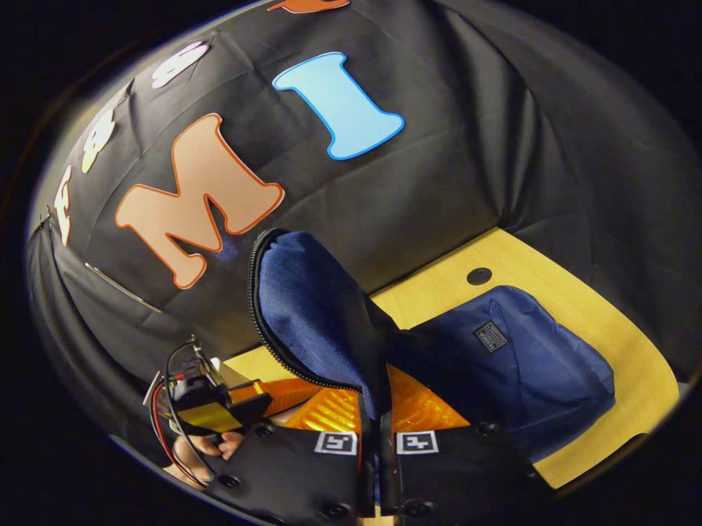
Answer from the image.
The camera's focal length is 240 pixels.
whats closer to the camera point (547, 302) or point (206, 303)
point (547, 302)
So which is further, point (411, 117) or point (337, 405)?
point (411, 117)
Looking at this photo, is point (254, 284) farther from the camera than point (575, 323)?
No.
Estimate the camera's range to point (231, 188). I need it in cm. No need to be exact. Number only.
39
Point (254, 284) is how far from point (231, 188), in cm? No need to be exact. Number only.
38
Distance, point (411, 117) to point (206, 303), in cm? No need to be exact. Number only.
67
